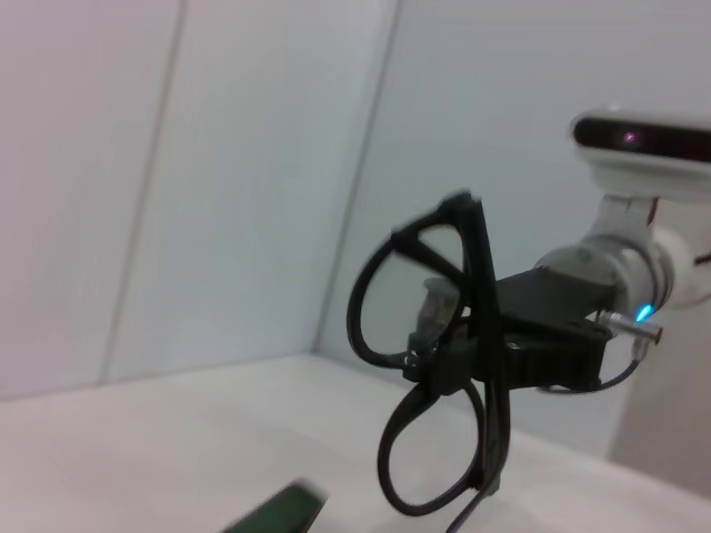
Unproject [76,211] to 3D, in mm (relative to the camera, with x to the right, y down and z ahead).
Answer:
(-202, -44, 507)

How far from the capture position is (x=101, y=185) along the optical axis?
52.1 cm

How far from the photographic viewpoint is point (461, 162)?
0.87 m

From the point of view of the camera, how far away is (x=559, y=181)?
32.00 inches

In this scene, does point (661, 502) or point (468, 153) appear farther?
point (468, 153)

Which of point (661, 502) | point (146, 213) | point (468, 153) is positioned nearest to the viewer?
point (146, 213)

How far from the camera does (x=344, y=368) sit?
900 mm

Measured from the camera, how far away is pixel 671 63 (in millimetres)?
772

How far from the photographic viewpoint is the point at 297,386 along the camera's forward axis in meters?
0.75

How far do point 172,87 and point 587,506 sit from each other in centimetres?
51.6

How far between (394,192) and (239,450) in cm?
46.9

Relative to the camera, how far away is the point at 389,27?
913 millimetres

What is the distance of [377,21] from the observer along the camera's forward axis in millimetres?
874

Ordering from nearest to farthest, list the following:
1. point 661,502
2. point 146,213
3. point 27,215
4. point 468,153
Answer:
point 27,215 → point 146,213 → point 661,502 → point 468,153

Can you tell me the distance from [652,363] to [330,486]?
1.493 ft

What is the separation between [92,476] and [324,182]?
49.7 centimetres

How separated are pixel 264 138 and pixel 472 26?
349mm

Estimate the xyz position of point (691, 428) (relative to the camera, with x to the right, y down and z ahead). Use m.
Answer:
(0.387, 0.179, 0.771)

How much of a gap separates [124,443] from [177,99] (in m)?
0.28

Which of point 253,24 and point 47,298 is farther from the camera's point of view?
point 253,24

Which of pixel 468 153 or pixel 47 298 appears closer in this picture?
pixel 47 298

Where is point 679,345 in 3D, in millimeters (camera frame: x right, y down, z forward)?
(374, 86, 773)

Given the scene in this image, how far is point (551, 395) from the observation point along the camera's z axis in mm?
803
